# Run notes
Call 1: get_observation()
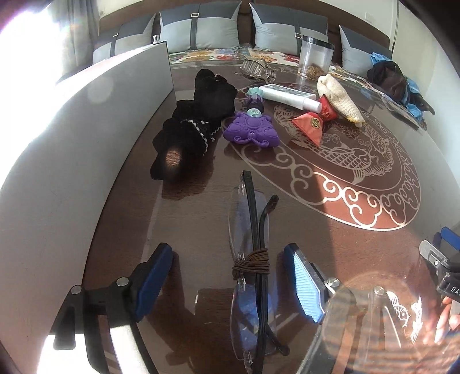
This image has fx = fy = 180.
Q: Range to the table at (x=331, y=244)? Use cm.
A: 12.1 centimeters
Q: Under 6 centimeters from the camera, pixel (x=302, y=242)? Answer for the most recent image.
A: Nope
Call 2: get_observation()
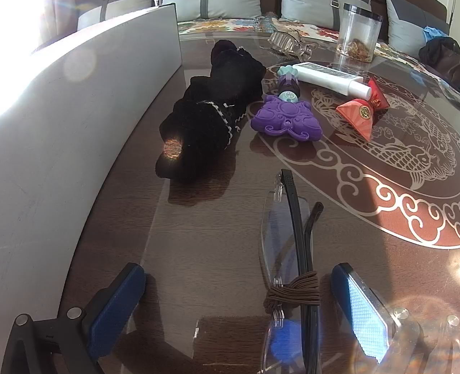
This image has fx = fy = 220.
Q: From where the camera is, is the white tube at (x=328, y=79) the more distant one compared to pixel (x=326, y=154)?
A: Yep
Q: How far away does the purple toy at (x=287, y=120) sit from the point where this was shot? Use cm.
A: 16.5 centimeters
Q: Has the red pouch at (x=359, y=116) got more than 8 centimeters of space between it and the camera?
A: Yep
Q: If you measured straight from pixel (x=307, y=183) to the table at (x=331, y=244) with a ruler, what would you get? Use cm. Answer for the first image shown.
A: 6.1 centimeters
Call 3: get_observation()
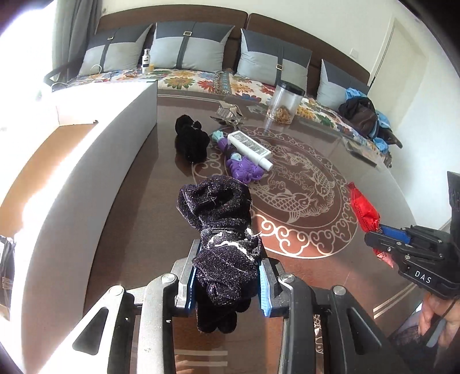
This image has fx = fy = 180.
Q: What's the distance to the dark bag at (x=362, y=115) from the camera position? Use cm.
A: 92.9 centimeters
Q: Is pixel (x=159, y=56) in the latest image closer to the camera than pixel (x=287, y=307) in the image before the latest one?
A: Nope
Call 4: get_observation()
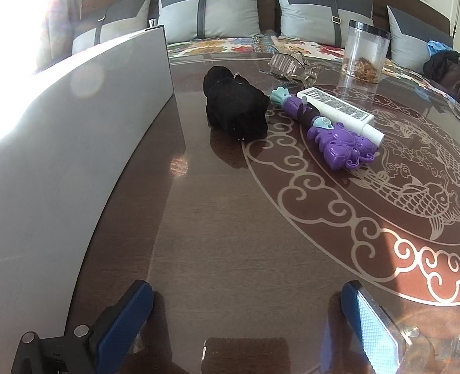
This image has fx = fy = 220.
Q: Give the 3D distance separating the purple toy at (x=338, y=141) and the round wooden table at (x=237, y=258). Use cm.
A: 11.9 centimeters
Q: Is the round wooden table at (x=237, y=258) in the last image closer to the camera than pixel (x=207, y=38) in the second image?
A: Yep
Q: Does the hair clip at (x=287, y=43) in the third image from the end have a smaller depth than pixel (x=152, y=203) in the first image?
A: Nope
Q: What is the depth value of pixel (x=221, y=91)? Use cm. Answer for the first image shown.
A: 19.2 centimeters
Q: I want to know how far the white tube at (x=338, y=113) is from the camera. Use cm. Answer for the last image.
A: 20.1 centimeters
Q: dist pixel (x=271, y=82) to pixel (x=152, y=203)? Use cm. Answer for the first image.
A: 29.8 centimeters
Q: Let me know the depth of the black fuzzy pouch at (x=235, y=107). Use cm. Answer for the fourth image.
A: 17.6 centimeters
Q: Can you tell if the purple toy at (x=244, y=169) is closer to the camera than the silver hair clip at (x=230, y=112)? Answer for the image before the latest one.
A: Yep
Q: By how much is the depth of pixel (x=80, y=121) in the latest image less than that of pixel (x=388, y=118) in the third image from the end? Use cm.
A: 8.9 centimeters
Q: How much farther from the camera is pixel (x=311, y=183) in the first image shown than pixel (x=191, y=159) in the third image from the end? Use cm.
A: 2.1 centimeters
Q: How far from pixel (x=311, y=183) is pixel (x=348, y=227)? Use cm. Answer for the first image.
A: 5.5 centimeters
